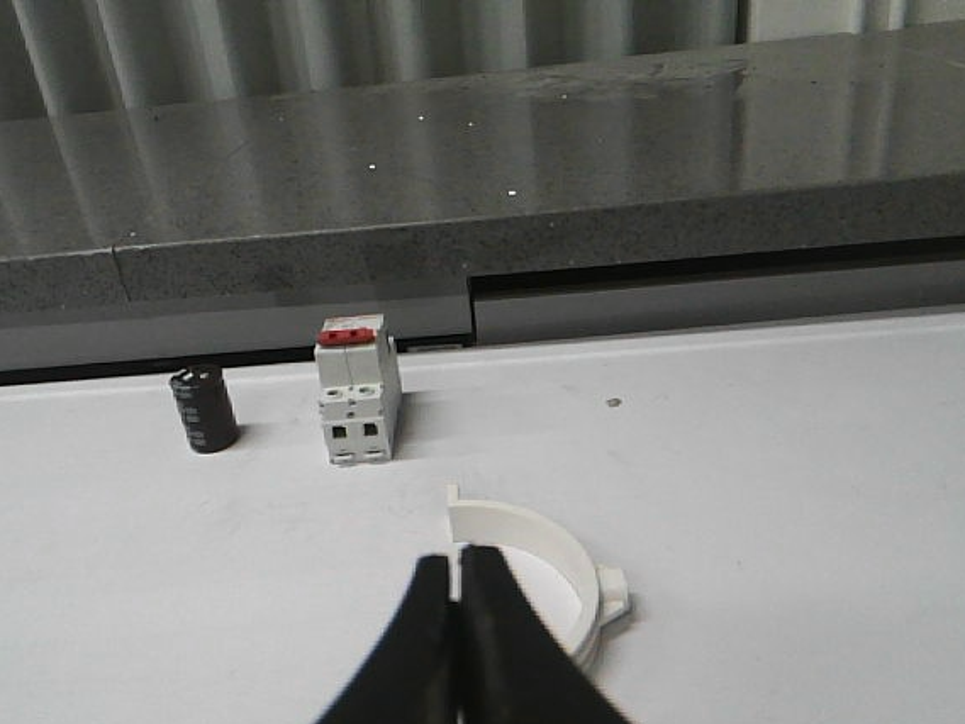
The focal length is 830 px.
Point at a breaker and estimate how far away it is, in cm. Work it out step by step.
Pixel: (356, 394)
Edge pixels: (353, 316), (365, 462)
Size in pixels = sqrt((365 - 353)^2 + (462 - 316)^2) = 146 px
Real size: about 8.3 cm
Depth = focal length * real size / size in pixels = 830 * 8.3 / 146 = 47.2 cm
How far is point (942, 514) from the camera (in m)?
0.386
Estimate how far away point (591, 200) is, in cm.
53.8
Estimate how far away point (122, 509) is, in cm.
46.0
